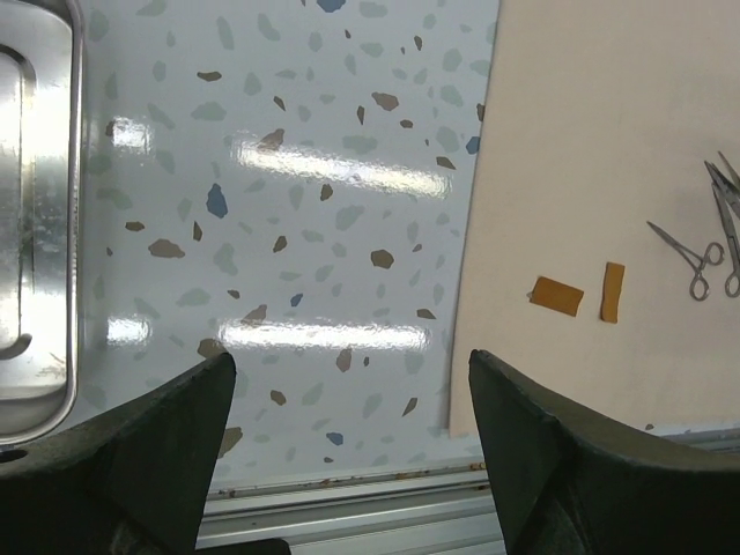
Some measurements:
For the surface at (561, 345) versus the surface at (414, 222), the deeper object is the surface at (561, 345).
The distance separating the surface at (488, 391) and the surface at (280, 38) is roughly 269 millimeters.
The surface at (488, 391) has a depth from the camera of 124 millimeters.
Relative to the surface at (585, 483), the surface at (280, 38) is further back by 222 millimeters.
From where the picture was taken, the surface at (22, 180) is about 250 millimeters away.
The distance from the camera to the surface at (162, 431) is 93 millimeters.
